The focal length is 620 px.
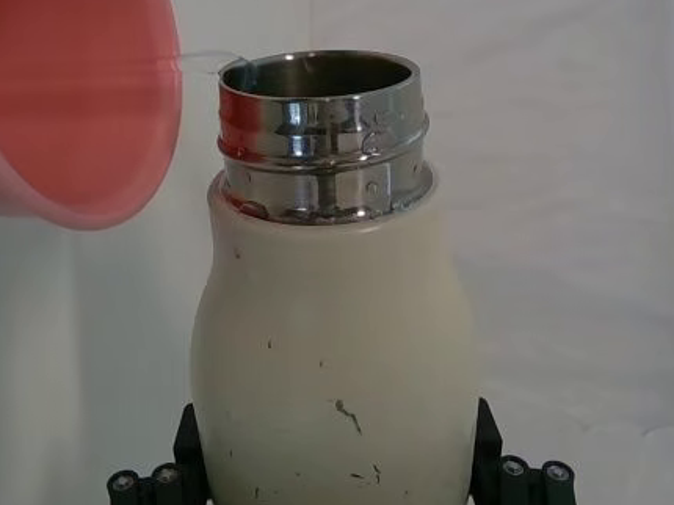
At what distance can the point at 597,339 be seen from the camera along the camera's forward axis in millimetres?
463

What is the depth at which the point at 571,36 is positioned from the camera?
0.471 m

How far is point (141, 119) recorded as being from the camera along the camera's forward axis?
0.429 feet

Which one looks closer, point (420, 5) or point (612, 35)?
point (612, 35)

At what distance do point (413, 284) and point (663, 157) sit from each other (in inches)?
16.09

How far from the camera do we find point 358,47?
51.6 centimetres

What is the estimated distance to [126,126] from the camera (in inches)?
5.13

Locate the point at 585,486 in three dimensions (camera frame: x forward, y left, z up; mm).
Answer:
(461, -180, -169)

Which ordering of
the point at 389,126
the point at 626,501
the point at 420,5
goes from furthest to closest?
the point at 420,5
the point at 626,501
the point at 389,126

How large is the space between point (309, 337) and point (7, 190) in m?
0.060

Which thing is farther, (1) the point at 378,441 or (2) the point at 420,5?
(2) the point at 420,5

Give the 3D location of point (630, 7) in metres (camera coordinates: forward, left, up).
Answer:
(0.461, -0.221, 0.185)

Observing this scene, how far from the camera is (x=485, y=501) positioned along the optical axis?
151mm

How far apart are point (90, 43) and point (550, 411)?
0.432 m

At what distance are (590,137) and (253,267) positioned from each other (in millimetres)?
415

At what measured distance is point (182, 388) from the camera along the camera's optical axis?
29.9 cm

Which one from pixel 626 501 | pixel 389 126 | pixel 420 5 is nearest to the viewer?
pixel 389 126

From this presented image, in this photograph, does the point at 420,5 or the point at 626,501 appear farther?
the point at 420,5

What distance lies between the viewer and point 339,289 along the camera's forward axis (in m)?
0.118

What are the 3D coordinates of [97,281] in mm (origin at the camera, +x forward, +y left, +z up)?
(237, 93, -11)

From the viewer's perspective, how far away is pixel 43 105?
135 millimetres

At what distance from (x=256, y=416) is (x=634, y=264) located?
0.404 metres

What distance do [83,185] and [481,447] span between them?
110 mm
